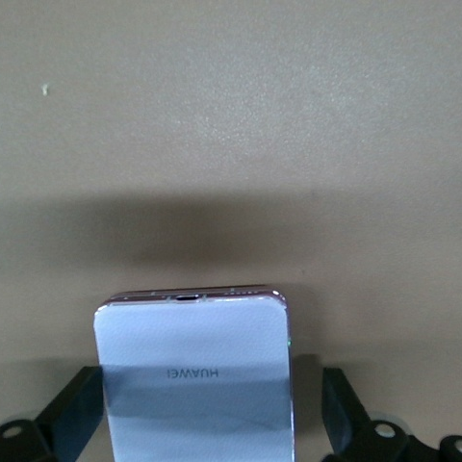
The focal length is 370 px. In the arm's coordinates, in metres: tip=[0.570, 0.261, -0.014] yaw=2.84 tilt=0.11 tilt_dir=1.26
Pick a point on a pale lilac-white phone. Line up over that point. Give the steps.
Pale lilac-white phone: pixel (193, 360)
Going straight down, the gripper lands at: (213, 376)
Gap right in the image ~ -0.005 m
Gap up in the image ~ 0.019 m
Image right, in the arm's axes = (cos(yaw), sin(yaw)) = (cos(2.84), sin(2.84)) = (-0.955, 0.297)
Image up, in the arm's axes = (-sin(yaw), cos(yaw)) = (-0.297, -0.955)
Move = gap right * image right + gap up * image up = -0.005 * (-0.955, 0.297) + 0.019 * (-0.297, -0.955) = (-0.001, -0.020) m
New position = tip + move = (0.570, 0.261) + (-0.001, -0.020) = (0.569, 0.241) m
Distance to move = sqrt((-0.001)**2 + (-0.020)**2) = 0.02002 m
Lined up before the move (within 0.02 m)? 0.02002 >= 0.02, so no
